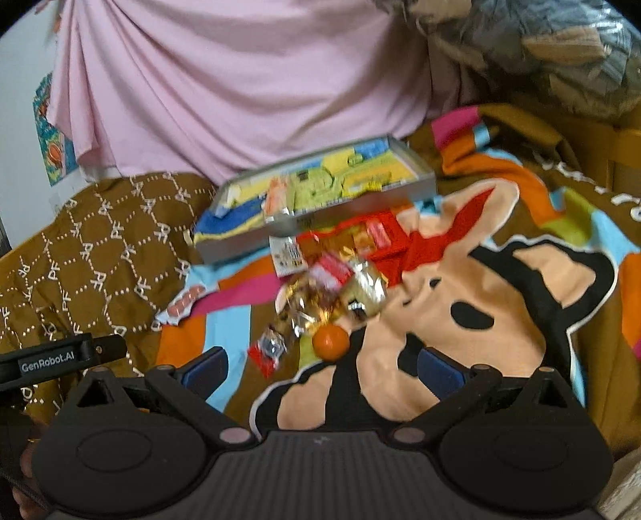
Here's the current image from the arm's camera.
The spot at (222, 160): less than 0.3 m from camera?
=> Nope.
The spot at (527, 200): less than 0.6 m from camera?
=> Yep.
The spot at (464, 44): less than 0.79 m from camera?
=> Yep.
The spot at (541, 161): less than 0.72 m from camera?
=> Yep.
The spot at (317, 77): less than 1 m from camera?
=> Yep.
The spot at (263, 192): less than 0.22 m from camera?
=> Nope.
